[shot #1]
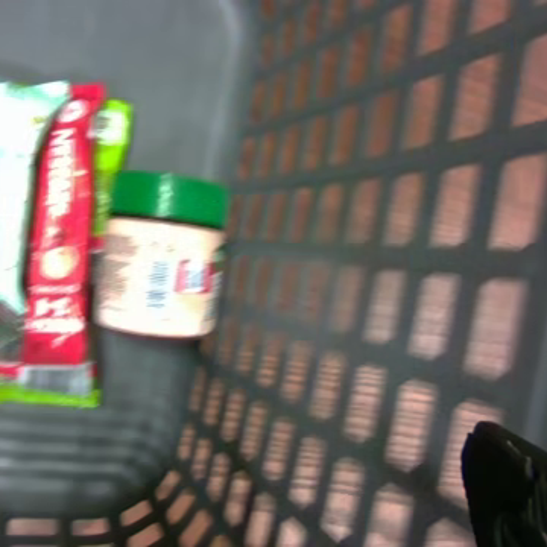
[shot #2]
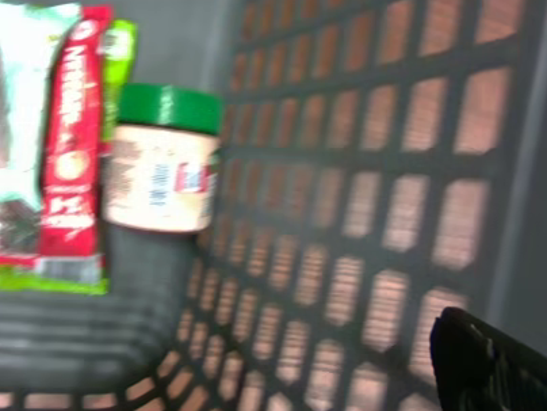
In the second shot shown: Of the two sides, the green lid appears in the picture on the left.
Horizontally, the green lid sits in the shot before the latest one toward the left.
